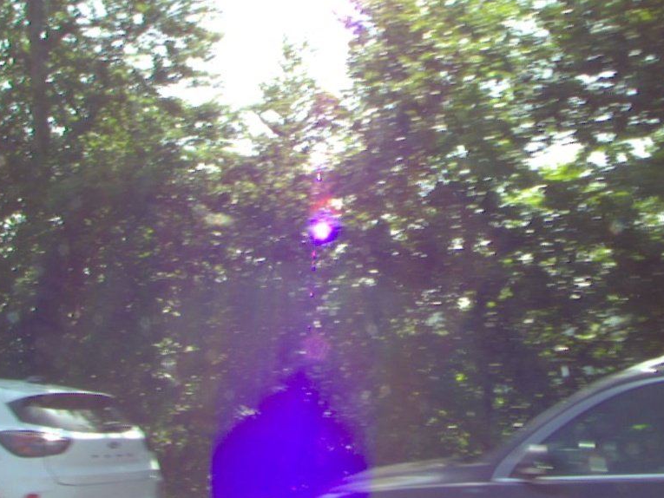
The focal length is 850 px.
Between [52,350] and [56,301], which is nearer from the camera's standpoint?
[56,301]

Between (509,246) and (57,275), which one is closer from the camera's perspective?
(509,246)

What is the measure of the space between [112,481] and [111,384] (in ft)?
12.8

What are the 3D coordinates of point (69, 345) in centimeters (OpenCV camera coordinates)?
(-370, 131, 1179)

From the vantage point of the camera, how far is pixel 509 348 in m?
7.10

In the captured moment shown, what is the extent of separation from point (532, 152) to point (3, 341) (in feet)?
27.4

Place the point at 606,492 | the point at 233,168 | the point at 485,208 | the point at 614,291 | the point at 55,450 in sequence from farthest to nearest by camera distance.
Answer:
the point at 233,168
the point at 485,208
the point at 614,291
the point at 55,450
the point at 606,492

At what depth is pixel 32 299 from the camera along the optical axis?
978 centimetres

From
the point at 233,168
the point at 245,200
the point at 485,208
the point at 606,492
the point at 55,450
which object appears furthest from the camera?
the point at 245,200

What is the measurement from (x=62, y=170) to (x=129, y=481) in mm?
5241

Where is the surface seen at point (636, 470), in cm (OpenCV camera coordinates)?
(137, 96, 382)

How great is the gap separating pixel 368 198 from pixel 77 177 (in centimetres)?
348

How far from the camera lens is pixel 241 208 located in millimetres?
11455

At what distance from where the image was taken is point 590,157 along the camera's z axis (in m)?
9.23

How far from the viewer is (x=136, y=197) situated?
31.1 feet

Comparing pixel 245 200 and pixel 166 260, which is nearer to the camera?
pixel 166 260

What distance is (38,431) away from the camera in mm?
6130

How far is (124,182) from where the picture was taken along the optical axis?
9.22 metres

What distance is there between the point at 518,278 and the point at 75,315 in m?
7.36

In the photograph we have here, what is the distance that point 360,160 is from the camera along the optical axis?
847cm

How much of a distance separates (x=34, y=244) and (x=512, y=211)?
19.2 ft

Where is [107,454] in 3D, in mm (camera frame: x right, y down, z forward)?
(-1773, 1541, 6492)

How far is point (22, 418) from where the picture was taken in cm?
629
